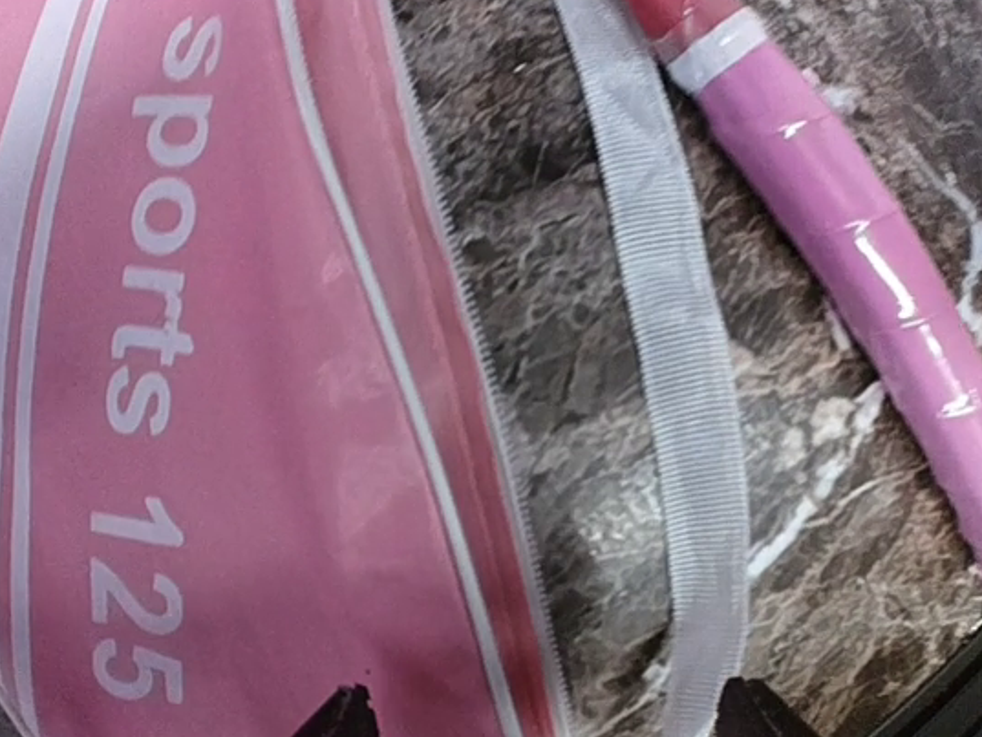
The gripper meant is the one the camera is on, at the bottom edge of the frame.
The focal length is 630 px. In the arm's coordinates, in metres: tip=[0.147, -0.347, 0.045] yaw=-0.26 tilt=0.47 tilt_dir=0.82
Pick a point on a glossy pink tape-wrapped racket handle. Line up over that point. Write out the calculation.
Glossy pink tape-wrapped racket handle: pixel (882, 293)
Where the gripper would land: (516, 645)
Gap right in the picture ≈ 0.080 m
Gap up in the picture ≈ 0.072 m
Picture right, in the arm's axes = (cos(yaw), sin(yaw)) = (cos(-0.26), sin(-0.26)) = (0.966, -0.257)
Picture up, in the arm's axes = (-sin(yaw), cos(yaw)) = (0.257, 0.966)
Move = gap right × picture right + gap up × picture up = 0.080 × (0.966, -0.257) + 0.072 × (0.257, 0.966) = (0.096, 0.049) m
New position = tip + move = (0.147, -0.347) + (0.096, 0.049) = (0.243, -0.298) m
Distance to move = √(0.096² + 0.049²) = 0.108 m
Lined up before moving (within 0.02 m)? 0.108 ≥ 0.02, so no
